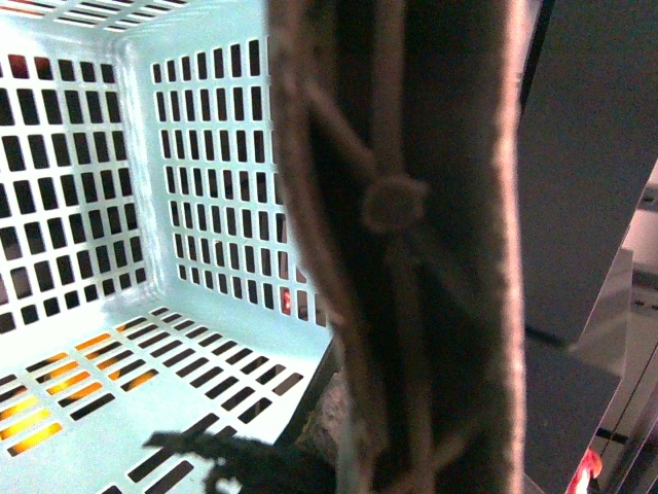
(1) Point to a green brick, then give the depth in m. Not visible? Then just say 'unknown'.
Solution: unknown
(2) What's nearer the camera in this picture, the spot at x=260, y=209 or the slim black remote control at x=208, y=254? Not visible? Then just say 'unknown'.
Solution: unknown
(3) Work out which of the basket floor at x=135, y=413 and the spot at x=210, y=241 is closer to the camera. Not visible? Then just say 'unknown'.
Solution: the basket floor at x=135, y=413
